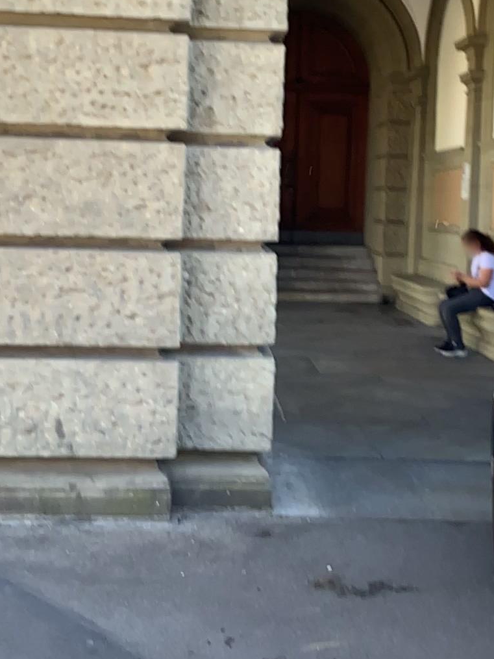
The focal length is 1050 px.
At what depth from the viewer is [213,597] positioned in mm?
4088

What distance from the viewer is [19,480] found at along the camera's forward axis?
195 inches

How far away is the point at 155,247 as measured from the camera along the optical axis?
489 centimetres

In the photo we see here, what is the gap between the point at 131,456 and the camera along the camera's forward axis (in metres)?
4.98

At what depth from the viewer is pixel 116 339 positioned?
490 cm

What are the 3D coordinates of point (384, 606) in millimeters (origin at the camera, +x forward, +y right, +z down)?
(4046, 516, 1032)

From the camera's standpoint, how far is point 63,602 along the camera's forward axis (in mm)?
3971

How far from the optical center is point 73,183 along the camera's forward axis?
188 inches

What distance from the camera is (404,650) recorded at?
367cm

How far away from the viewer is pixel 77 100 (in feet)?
15.5
